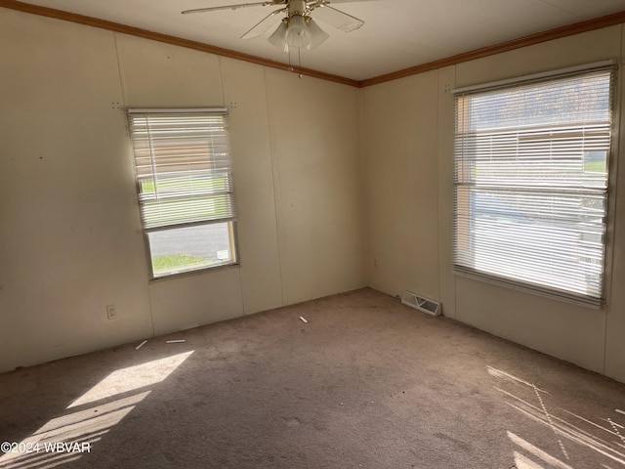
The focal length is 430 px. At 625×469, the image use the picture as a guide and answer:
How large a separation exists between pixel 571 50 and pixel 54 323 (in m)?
4.38

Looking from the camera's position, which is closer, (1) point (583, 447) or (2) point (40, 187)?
(1) point (583, 447)

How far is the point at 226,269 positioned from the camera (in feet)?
13.9

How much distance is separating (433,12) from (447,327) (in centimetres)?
257

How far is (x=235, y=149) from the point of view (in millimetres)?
4129

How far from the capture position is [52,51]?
11.0 feet

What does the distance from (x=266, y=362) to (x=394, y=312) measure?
1530mm

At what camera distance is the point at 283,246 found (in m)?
4.54

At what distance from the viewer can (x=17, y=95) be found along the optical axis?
3.25 m

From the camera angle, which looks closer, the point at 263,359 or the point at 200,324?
the point at 263,359

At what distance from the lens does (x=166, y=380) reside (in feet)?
10.4

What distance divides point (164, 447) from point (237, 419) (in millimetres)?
443

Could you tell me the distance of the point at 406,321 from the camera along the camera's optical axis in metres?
4.05

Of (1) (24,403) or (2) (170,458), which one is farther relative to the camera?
(1) (24,403)

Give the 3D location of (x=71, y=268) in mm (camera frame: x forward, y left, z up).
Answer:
(3559, 1999, -280)

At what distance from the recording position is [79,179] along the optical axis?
11.5 ft

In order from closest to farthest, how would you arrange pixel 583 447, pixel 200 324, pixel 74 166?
pixel 583 447 → pixel 74 166 → pixel 200 324

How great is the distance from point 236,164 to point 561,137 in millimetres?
2723

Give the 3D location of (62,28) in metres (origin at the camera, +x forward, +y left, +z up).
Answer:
(3.36, 1.96, 1.61)

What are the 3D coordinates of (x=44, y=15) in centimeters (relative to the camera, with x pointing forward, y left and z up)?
(328, 205, 168)

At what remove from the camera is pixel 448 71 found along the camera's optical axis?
12.2 feet

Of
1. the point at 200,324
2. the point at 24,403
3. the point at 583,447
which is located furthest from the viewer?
the point at 200,324

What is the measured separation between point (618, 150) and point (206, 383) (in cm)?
315
